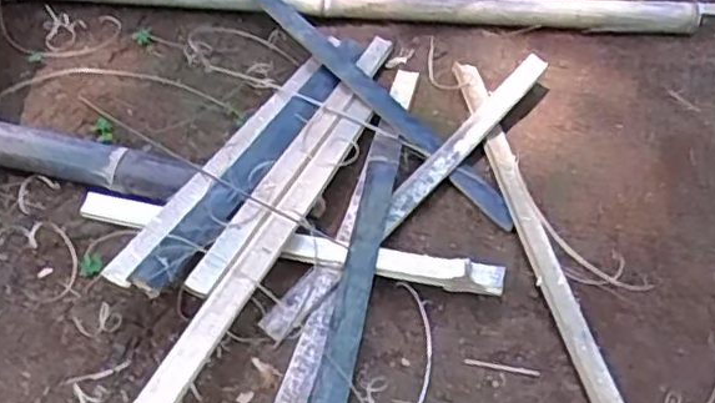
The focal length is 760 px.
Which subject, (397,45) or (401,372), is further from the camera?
(397,45)

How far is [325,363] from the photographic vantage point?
2.182 feet

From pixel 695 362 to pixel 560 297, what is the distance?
0.131 metres

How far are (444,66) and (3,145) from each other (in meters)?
0.501

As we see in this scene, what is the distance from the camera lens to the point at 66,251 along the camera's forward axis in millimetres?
753

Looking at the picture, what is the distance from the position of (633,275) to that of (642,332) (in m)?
0.061

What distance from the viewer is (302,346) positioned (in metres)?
0.698

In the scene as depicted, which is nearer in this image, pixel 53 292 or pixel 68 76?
pixel 53 292

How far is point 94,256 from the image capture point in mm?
731

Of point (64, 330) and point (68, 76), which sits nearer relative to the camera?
point (64, 330)

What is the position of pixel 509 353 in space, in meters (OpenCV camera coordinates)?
(0.140, 0.140, 0.706)

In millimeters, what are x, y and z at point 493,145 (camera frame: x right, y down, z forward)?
(150, -62, 836)

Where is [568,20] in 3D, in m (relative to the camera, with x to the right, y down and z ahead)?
(0.266, -0.229, 0.952)

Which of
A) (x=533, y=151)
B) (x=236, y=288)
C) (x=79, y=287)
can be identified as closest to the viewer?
(x=236, y=288)

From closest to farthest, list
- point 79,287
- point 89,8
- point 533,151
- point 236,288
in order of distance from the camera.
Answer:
point 236,288 < point 79,287 < point 533,151 < point 89,8

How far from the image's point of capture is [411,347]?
703 mm

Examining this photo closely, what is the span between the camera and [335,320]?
2.255 feet

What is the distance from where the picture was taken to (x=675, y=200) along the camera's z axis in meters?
0.825

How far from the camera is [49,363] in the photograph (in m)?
0.678

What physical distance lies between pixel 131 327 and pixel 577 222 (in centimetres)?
46.0

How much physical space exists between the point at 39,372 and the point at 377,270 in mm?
314

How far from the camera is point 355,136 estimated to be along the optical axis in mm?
814

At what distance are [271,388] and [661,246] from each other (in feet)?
1.390
